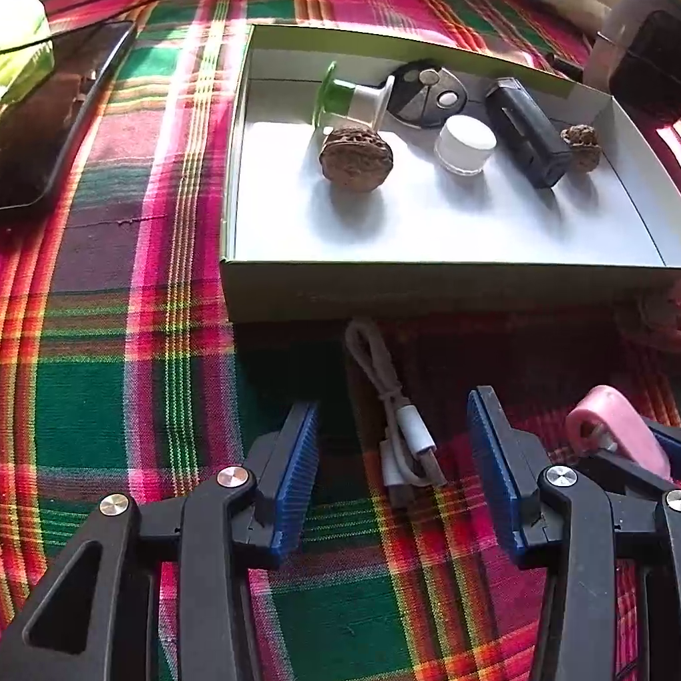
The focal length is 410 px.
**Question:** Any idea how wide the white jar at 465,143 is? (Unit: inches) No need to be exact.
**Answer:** About 1 in

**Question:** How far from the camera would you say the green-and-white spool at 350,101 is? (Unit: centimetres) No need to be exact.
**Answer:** About 17 cm

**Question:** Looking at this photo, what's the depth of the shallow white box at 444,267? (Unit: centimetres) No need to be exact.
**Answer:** About 12 cm

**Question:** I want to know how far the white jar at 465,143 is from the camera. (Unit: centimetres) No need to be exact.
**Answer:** About 18 cm

